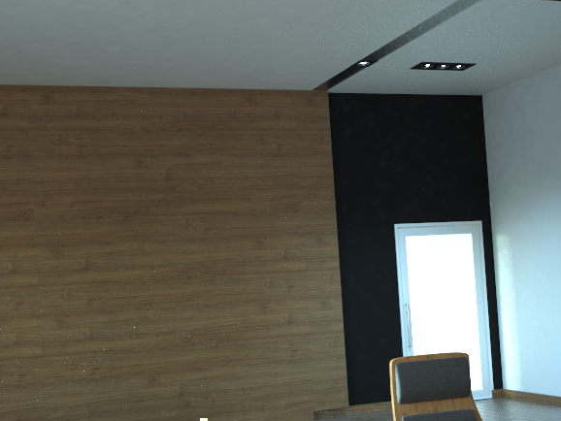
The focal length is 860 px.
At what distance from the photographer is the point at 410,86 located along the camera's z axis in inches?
398

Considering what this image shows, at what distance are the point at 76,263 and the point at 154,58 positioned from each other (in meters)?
2.23

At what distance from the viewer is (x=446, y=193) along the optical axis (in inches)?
414

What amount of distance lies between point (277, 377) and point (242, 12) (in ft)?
13.6

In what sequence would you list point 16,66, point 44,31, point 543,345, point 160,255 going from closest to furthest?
1. point 44,31
2. point 16,66
3. point 160,255
4. point 543,345

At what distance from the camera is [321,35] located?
25.7 ft

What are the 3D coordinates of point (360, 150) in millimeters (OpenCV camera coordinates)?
(929, -690, 10161)

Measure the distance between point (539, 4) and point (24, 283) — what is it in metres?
5.42

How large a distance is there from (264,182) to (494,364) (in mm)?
3662

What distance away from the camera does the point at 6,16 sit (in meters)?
6.68

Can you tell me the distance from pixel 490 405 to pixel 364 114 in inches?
144

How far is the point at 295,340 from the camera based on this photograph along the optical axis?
31.1 ft

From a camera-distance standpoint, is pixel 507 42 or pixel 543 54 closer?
pixel 507 42

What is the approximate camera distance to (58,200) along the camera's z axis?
8.72m

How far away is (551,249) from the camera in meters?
9.68

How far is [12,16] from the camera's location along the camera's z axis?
6.71 m

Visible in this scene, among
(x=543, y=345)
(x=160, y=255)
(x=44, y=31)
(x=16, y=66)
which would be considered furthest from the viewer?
(x=543, y=345)

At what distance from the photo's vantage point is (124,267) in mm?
8888

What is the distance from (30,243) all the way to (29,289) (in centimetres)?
46

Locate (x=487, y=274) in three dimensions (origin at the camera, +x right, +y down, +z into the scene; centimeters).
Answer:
(253, 78, 1061)

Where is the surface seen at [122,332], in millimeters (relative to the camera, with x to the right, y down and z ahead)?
(-1637, 1263, 8799)

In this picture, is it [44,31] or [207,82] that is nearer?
[44,31]

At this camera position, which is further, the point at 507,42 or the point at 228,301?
the point at 228,301
